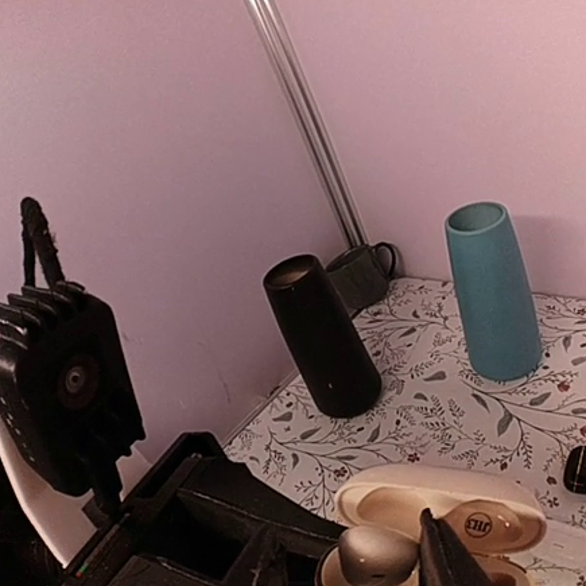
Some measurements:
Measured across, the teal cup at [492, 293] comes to 85 millimeters.
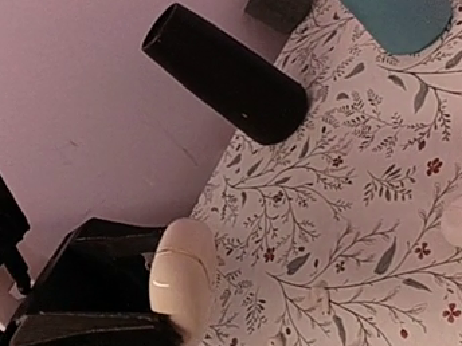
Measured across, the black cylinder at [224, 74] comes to 86 millimeters.
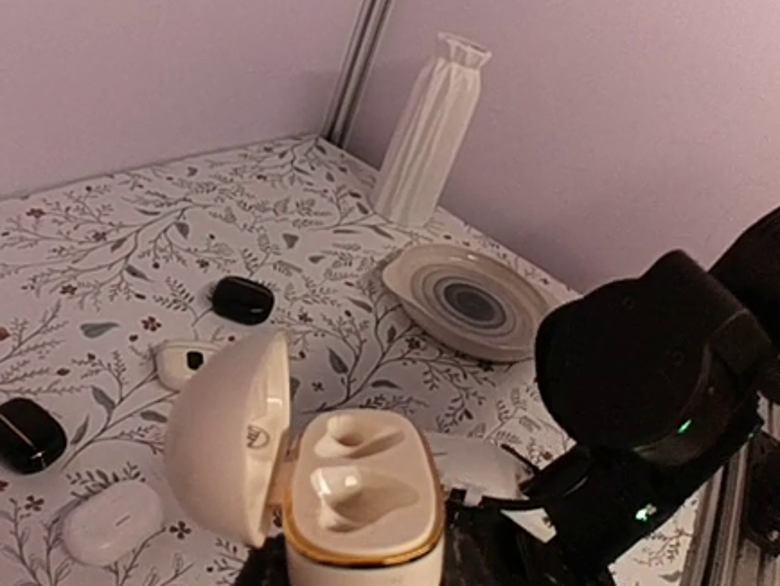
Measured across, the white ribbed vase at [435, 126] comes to 81 millimeters.
